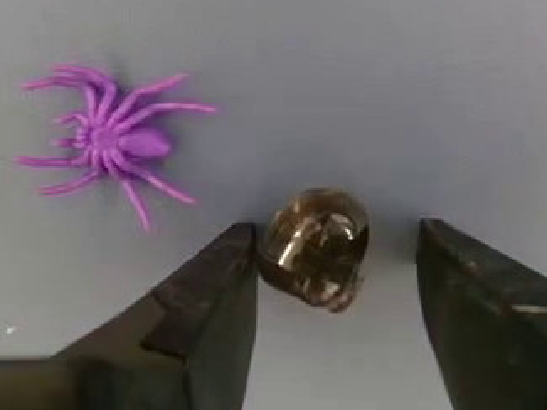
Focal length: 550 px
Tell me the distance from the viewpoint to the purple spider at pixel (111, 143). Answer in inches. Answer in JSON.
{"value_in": 3.8}
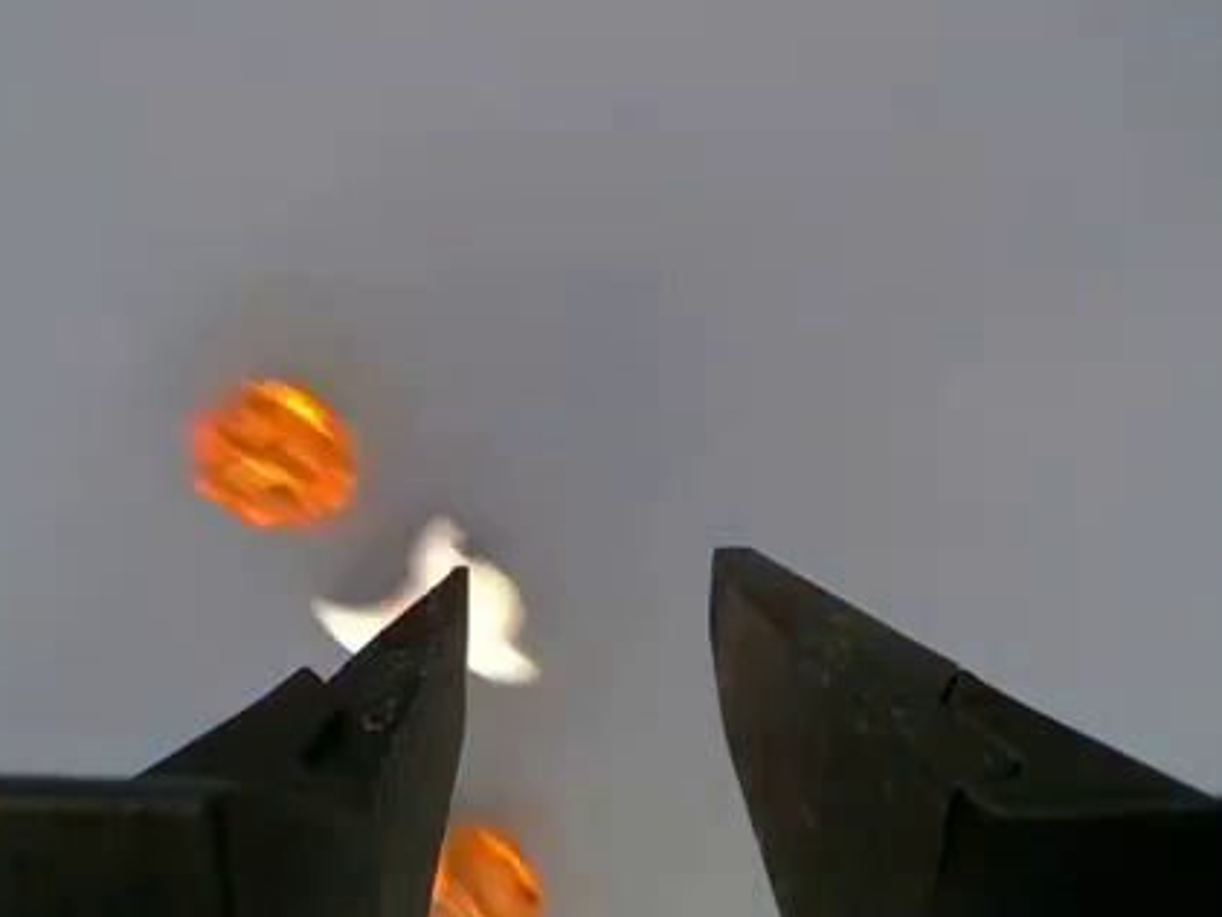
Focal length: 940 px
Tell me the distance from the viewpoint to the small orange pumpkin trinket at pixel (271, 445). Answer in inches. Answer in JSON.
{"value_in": 5.9}
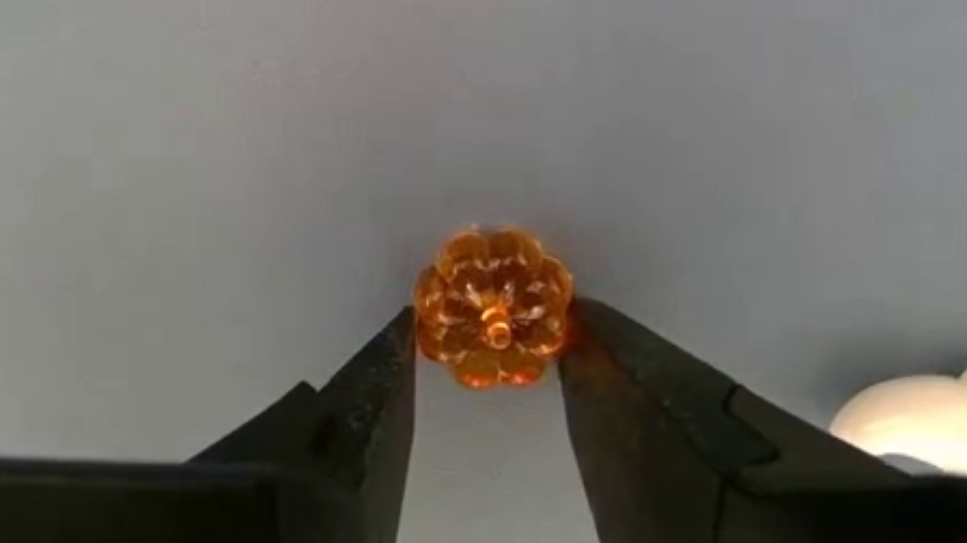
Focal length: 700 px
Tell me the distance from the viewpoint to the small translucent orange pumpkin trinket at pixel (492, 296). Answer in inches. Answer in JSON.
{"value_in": 3.7}
